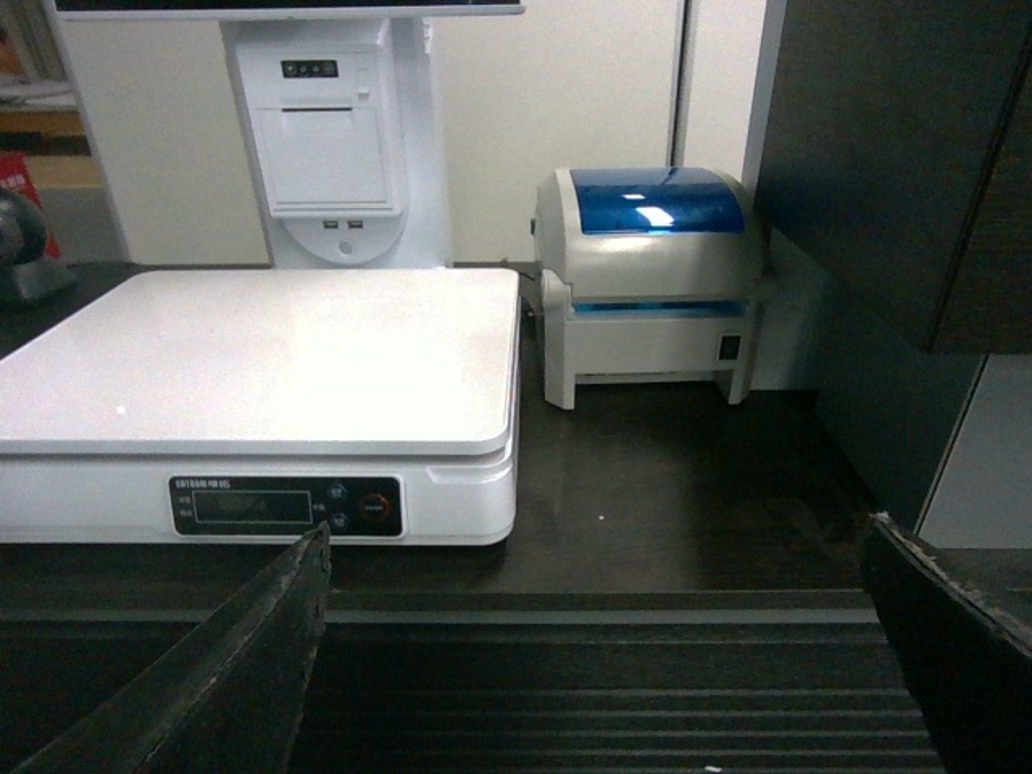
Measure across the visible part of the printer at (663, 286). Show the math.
Actual span ≈ 16.9 cm
Opposite edges: (541, 290), (760, 283)
Apparent span = √((760 − 541)² + (290 − 283)²) = 219 px
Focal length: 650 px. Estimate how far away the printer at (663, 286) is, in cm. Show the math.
Distance = focal length × actual span ÷ apparent span = 650 × 16.9 ÷ 219 = 50.2 cm
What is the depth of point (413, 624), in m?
0.387
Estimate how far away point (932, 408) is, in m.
0.370
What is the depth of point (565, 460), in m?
0.494
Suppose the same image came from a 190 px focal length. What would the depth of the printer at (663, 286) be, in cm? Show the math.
Distance = focal length × actual span ÷ apparent span = 190 × 16.9 ÷ 219 = 14.7 cm
